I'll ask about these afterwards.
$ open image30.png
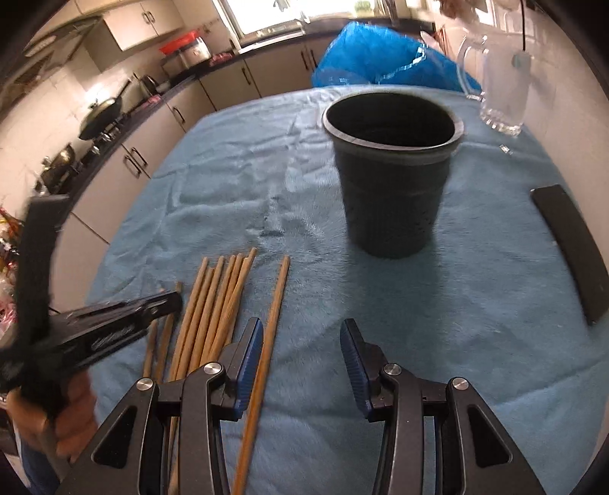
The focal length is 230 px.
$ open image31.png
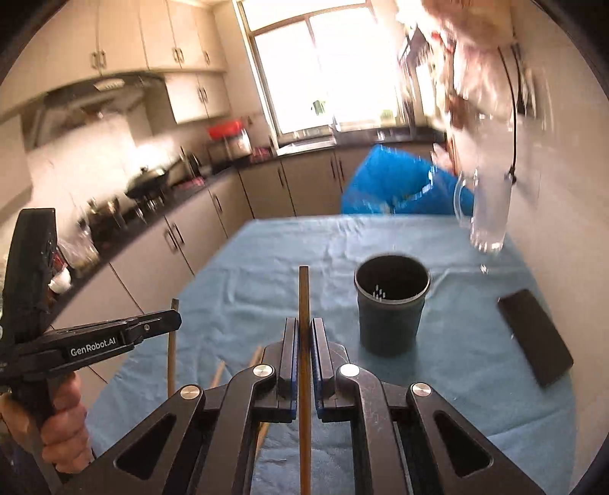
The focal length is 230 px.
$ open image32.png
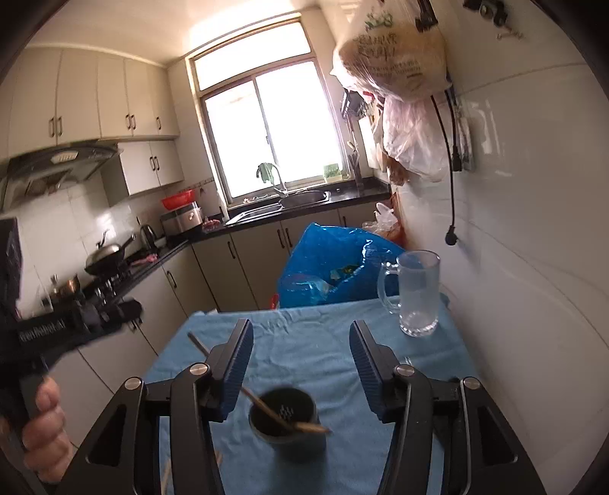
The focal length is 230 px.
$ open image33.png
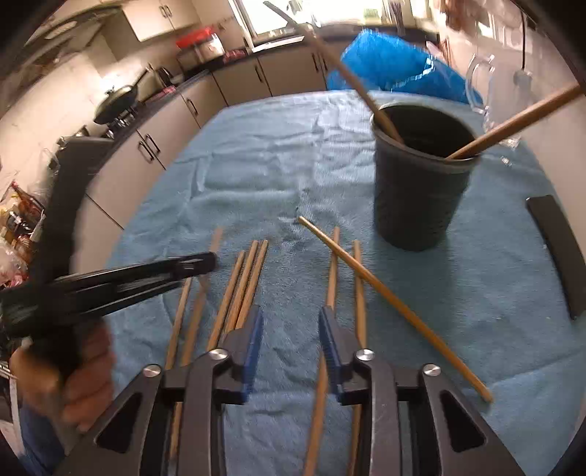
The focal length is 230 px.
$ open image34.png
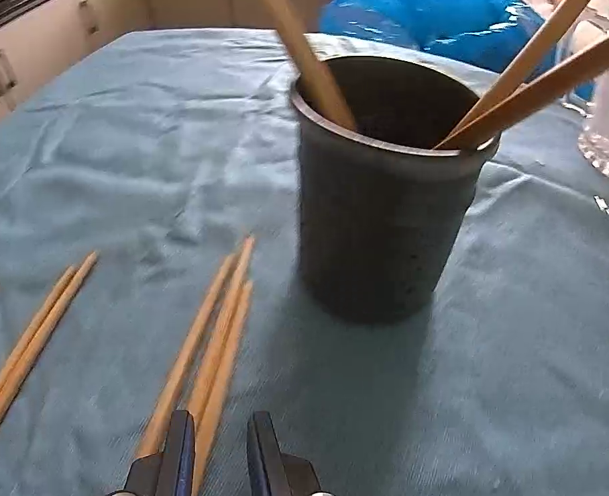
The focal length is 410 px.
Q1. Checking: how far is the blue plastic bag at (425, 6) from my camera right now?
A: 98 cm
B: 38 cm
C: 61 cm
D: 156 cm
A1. C

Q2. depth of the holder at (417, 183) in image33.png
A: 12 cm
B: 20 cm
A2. A

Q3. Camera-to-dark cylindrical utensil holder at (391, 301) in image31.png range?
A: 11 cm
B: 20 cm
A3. B

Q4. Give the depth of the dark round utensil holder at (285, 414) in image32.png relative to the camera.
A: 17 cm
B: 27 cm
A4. B

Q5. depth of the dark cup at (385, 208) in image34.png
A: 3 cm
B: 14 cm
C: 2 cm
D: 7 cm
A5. B

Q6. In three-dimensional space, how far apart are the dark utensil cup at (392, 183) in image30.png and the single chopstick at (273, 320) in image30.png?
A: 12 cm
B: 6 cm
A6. A

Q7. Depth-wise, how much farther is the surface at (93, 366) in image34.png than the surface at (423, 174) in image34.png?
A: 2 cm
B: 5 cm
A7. B

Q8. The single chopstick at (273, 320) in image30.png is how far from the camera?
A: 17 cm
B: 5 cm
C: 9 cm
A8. A

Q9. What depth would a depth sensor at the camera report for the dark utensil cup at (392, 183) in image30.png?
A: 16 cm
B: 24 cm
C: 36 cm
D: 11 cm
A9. D

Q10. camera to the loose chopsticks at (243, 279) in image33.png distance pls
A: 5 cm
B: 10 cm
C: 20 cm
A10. C

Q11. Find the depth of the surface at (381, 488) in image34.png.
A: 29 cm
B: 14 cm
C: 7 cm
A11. B

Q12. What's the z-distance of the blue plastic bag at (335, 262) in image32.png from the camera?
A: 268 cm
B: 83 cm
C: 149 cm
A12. B

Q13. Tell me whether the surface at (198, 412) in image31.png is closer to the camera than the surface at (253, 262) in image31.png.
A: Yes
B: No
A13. A

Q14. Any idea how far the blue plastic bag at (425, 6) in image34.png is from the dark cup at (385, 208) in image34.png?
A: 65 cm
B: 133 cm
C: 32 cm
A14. A

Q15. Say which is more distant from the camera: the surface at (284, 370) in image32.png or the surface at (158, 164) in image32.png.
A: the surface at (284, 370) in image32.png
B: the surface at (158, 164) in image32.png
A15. B

